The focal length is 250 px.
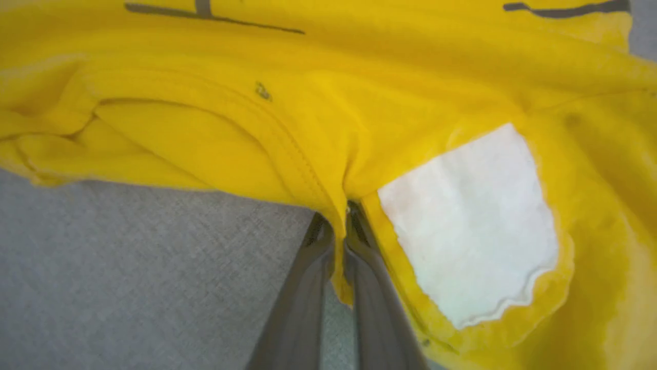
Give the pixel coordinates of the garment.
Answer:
(308, 128)

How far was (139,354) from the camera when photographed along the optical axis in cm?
8.1

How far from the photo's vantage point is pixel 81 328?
0.08 m

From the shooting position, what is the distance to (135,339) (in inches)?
3.19
